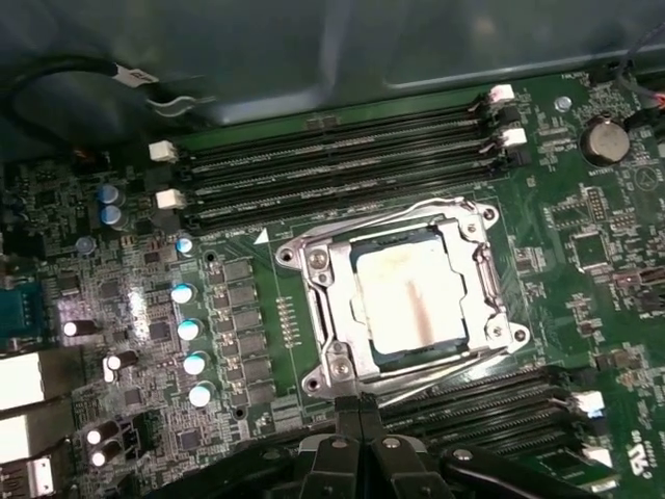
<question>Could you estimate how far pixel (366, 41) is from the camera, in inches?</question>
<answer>Depth: 6 inches.</answer>
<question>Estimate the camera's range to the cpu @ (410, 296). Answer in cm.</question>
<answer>17 centimeters, roughly.</answer>
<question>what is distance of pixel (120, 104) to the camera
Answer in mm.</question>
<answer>About 153 millimeters.</answer>
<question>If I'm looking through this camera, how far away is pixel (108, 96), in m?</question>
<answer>I'd estimate 0.15 meters.</answer>
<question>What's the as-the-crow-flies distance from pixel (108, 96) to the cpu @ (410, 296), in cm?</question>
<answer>Roughly 14 centimeters in a straight line.</answer>
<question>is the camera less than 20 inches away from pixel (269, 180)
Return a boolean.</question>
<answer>True</answer>
